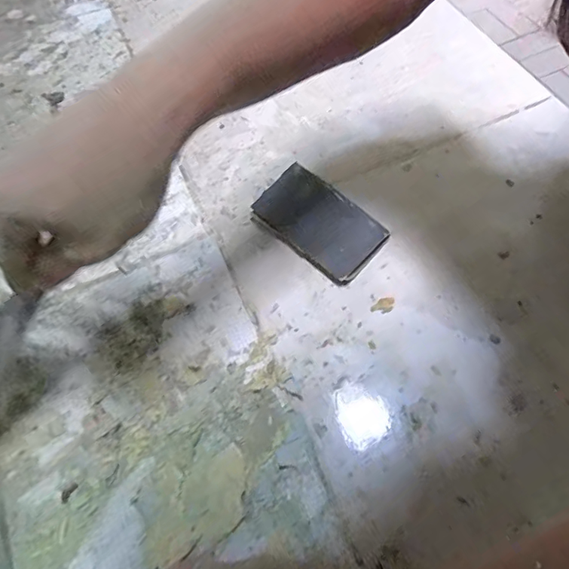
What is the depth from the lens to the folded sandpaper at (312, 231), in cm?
43.4
